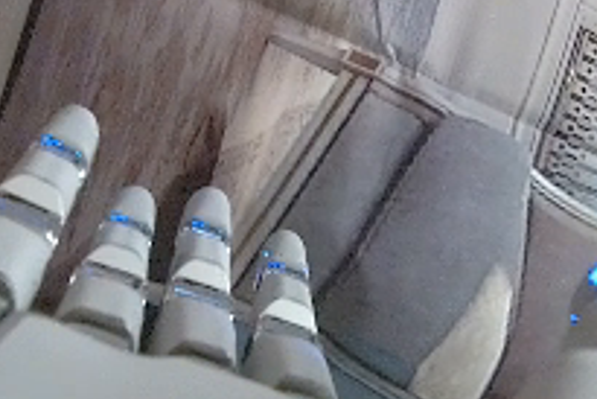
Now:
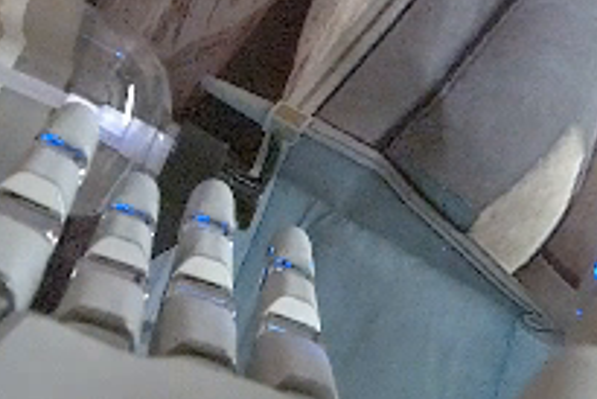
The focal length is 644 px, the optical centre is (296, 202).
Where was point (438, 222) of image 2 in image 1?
[376, 383]
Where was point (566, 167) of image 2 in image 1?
[496, 307]
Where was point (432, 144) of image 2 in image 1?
[357, 306]
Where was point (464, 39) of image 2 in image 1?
[372, 198]
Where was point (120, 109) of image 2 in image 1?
out of view
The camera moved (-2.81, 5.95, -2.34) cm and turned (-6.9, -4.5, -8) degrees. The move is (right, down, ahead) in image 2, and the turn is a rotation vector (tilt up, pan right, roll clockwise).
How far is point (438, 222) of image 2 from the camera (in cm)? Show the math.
Match in image 1: (376, 383)
Lens distortion: small, but non-square pixels can throw off triangulation
Estimated depth ≈ 50.2 cm
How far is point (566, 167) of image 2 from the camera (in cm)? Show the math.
Match in image 1: (496, 307)
Lens distortion: small, but non-square pixels can throw off triangulation
Estimated depth ≈ 47.8 cm
